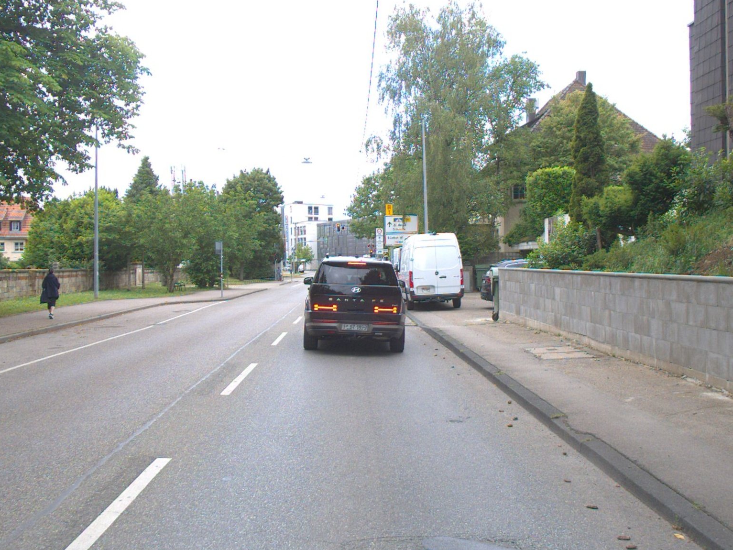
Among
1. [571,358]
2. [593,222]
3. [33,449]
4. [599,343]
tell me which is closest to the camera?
[33,449]

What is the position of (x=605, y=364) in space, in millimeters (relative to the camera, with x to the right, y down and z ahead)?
(3372, 1202, 10898)

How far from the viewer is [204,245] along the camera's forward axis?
54.9 meters

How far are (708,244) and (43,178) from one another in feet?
74.1

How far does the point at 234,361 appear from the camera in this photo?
12.3 m

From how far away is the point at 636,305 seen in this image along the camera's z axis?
36.7ft

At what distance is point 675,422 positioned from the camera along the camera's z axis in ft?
23.3

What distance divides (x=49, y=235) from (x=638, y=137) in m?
37.4

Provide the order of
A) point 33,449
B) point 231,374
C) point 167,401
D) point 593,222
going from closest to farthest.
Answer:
1. point 33,449
2. point 167,401
3. point 231,374
4. point 593,222

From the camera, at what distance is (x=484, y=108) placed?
40.8 m

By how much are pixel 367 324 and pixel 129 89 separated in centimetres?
1539

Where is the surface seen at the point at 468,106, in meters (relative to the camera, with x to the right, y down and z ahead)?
(5.63, -8.84, 42.43)

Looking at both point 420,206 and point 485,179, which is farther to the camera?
point 485,179

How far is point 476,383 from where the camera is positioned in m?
10.7

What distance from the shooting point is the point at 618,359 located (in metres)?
11.3

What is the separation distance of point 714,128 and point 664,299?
4205 millimetres

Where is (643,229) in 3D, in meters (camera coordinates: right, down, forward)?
(6.29, -0.98, 17.50)

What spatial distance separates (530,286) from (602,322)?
4.90 meters

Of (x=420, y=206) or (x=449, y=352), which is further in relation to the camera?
(x=420, y=206)

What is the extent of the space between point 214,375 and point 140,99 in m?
18.5

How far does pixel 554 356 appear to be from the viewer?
12001 mm

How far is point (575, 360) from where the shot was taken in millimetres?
11511
